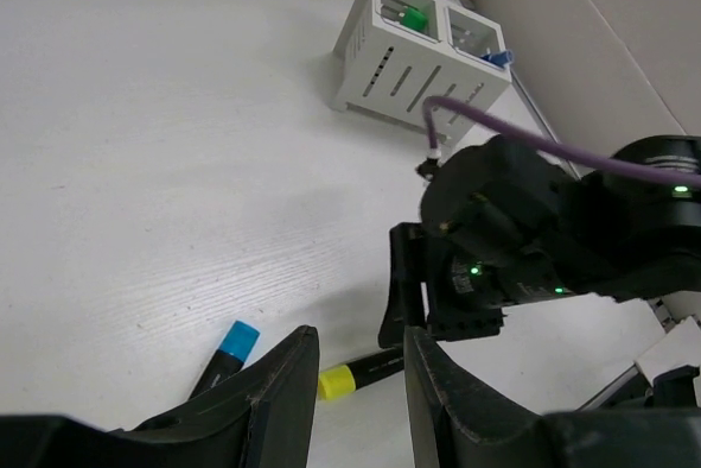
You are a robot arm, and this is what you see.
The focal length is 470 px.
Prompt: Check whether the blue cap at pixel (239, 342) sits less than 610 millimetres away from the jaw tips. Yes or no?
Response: yes

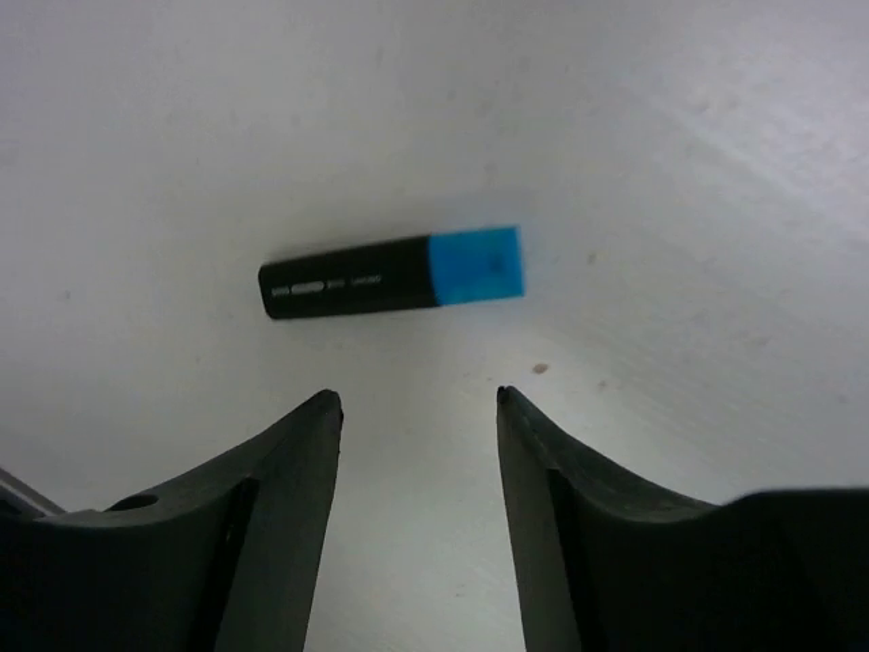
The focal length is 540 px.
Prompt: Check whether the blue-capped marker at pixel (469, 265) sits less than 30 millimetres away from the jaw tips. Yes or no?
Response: no

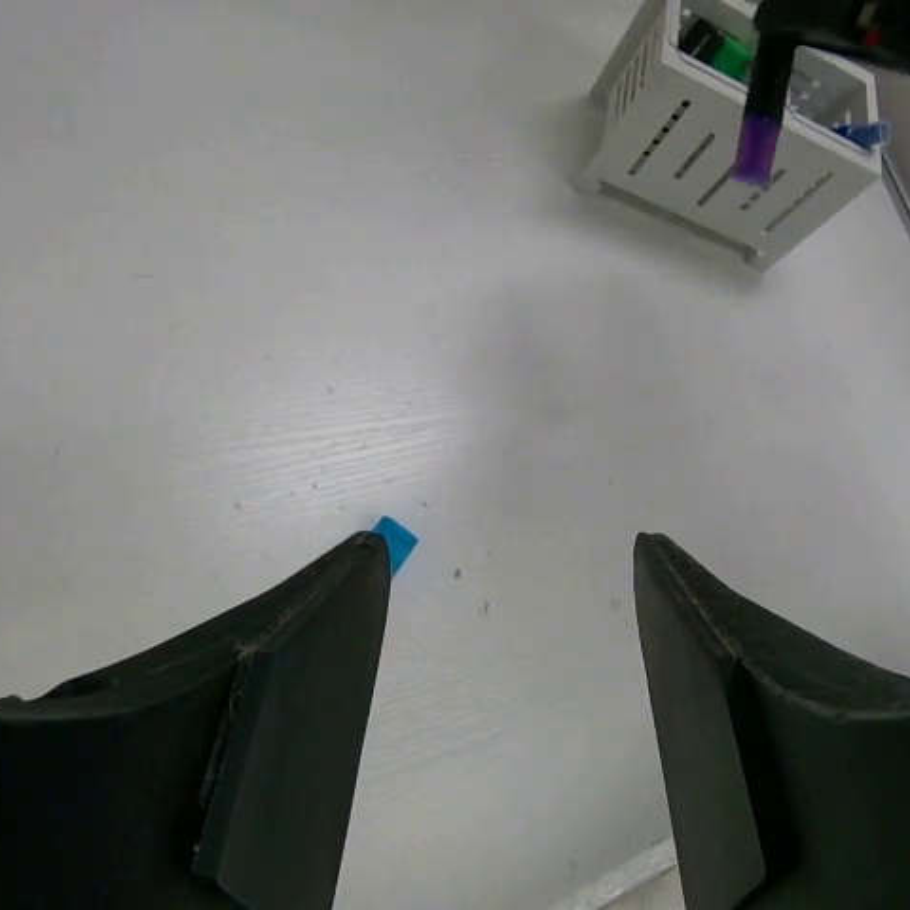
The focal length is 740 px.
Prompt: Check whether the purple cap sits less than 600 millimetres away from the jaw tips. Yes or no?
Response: yes

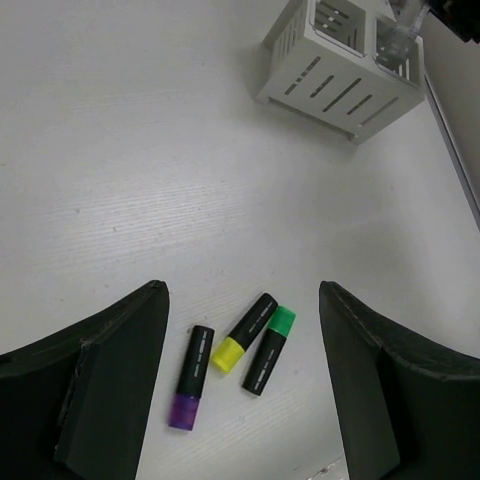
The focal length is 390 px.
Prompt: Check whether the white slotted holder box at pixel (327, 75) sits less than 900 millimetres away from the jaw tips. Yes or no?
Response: yes

